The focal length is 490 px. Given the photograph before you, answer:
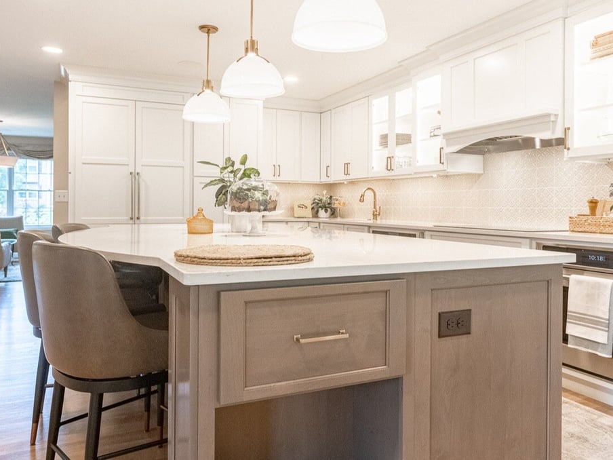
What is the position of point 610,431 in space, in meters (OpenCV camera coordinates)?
(1.47, 0.97, 2.38)

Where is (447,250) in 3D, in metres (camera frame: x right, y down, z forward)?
(0.48, 0.07, 1.69)

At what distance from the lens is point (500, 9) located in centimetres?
344

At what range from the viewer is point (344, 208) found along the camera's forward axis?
21.2 ft

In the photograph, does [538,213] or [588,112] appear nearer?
[588,112]

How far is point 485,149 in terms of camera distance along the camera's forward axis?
419 cm

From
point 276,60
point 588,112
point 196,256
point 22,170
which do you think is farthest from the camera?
point 22,170

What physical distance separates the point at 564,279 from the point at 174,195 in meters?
3.87

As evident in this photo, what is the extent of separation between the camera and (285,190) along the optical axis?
6.50 m

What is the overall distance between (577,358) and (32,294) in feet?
9.45

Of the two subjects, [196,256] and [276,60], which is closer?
[196,256]

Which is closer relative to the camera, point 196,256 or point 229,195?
point 196,256

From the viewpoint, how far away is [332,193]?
22.0 ft

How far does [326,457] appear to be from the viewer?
1.70m

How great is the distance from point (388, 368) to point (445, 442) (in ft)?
1.04

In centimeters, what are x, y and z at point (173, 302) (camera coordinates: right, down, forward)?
(-35, 19, 132)

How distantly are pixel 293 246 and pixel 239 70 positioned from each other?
1.33 m

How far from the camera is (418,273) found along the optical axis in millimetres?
1359

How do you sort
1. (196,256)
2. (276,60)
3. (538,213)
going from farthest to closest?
(276,60) > (538,213) > (196,256)

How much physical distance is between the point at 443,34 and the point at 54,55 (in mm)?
3470

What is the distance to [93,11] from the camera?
355 cm

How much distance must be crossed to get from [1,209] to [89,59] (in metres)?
6.86

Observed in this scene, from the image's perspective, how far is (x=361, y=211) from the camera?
6145 millimetres
